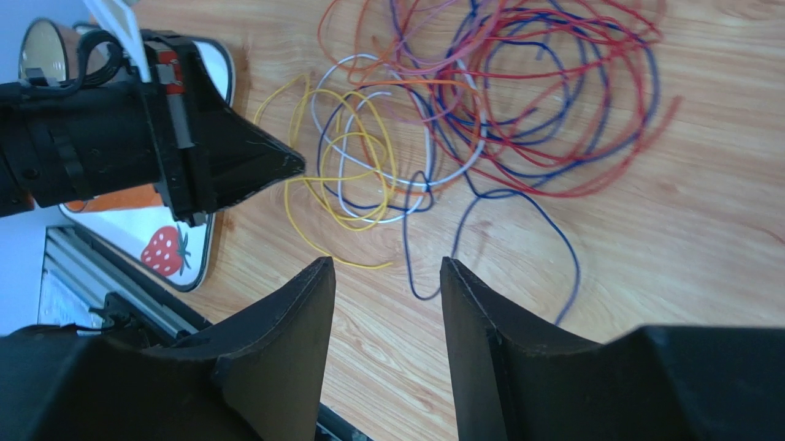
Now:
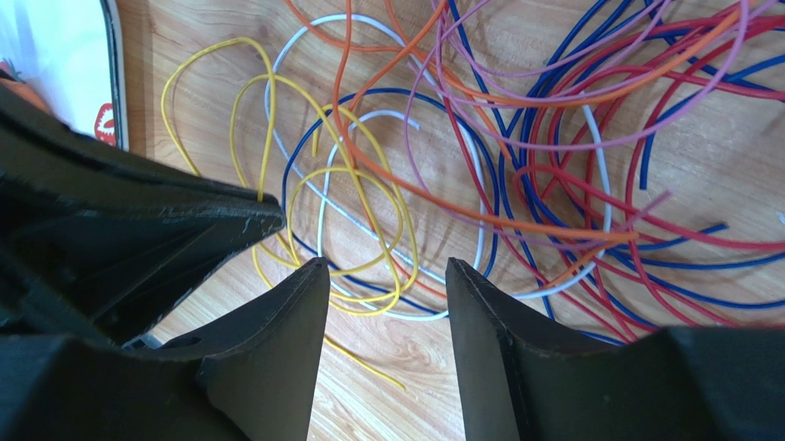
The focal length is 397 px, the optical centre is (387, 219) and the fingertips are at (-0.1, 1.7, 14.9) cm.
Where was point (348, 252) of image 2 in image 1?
[356, 189]
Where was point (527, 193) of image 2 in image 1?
[445, 114]
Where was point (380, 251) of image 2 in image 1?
[377, 182]
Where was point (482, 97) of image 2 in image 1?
[417, 71]
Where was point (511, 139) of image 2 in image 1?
[431, 80]
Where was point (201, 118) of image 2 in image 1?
[275, 130]
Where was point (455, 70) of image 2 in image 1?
[404, 64]
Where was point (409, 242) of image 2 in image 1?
[392, 169]
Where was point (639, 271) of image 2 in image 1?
[501, 136]
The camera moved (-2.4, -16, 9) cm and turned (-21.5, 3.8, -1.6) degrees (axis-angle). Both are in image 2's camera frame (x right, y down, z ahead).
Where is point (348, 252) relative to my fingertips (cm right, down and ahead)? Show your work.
In image 1: (356, 189)
Lens distortion: small
Corrected for the turn = (356, 189) rotated by (21.5, -3.8, 1.6) degrees = (327, 25)
Parallax in y = 25 − 252 = -227 px
Pixels from centre = 25 − 219 = -194 px
Depth = (focal length × move down − pixels from centre × move ahead) / parallax = (397 × (-16) − (-194) × 9) / (-227) = (-6352 − (-1746)) / (-227) = -4606 / (-227) = 20.3 cm
Right of the camera = (x − centre x) × depth / focal length = (348 − 387) × 20.3 / 397 = -2.0 cm
Down from the camera = (y − centre y) × depth / focal length = (252 − 219) × 20.3 / 397 = 1.7 cm
Offset = (right, down, depth) − fingertips = (-2.0, 1.7, 20.3) − (-0.1, 1.7, 14.9) = (-1.9, 0.0, 5.4) cm
Would closing now pinch that exact spot? no
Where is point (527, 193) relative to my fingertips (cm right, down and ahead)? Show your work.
In image 1: (445, 114)
Lens distortion: small
Corrected for the turn = (445, 114) rotated by (21.5, -3.8, 1.6) degrees = (433, -69)
Parallax in y = -69 − 193 = -262 px
Pixels from centre = -69 − 219 = -288 px
Depth = (focal length × move down − pixels from centre × move ahead) / parallax = (397 × (-16) − (-288) × 9) / (-262) = (-6352 − (-2592)) / (-262) = -3760 / (-262) = 14.4 cm
Right of the camera = (x − centre x) × depth / focal length = (527 − 387) × 14.4 / 397 = 5.1 cm
Down from the camera = (y − centre y) × depth / focal length = (193 − 219) × 14.4 / 397 = -0.9 cm
Offset = (right, down, depth) − fingertips = (5.1, -0.9, 14.4) − (-0.1, 1.7, 14.9) = (5.2, -2.6, -0.5) cm
Would closing now pinch that exact spot? no
